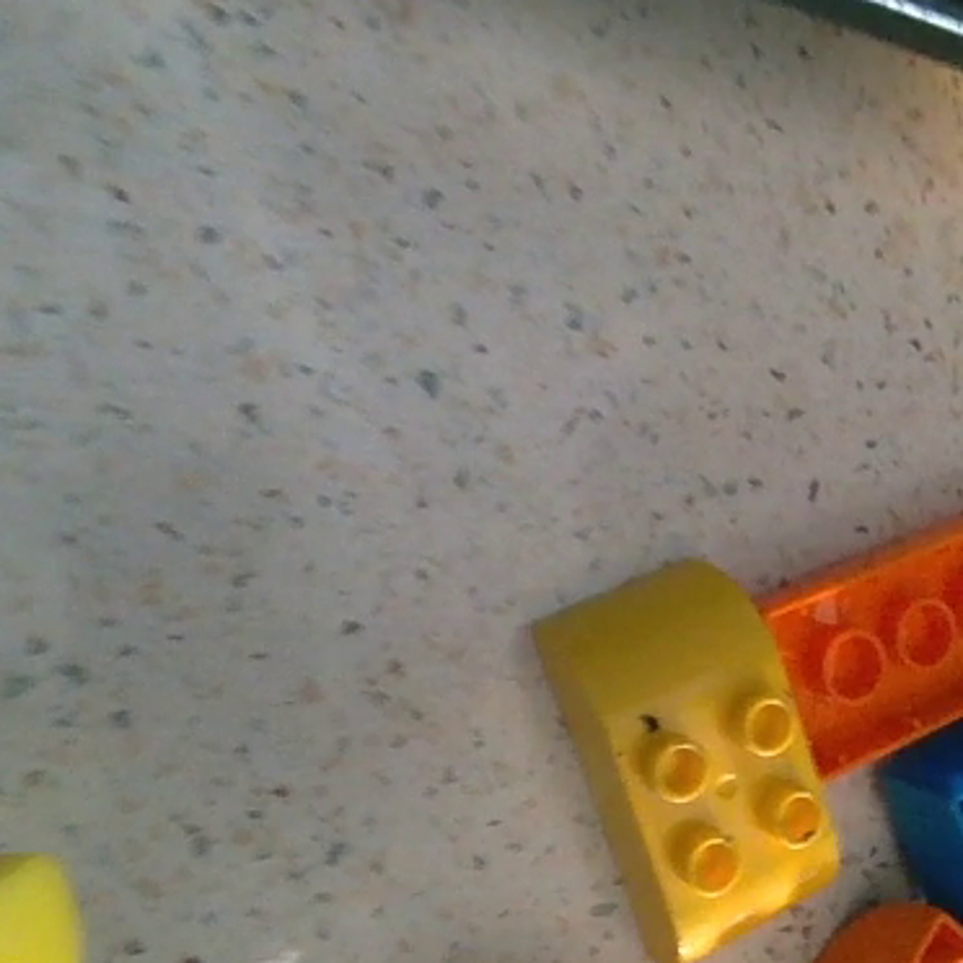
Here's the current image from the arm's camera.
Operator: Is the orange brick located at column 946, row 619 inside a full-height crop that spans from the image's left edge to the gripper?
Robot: No
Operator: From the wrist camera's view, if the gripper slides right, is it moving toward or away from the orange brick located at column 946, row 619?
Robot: Toward
